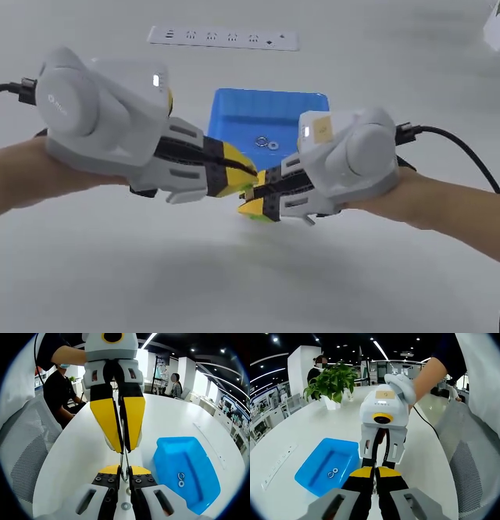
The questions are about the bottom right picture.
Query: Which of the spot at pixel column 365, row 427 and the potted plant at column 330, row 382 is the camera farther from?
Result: The potted plant at column 330, row 382
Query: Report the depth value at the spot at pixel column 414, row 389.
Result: ~11.7 cm
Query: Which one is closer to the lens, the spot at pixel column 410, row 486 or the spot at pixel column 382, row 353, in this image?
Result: The spot at pixel column 410, row 486
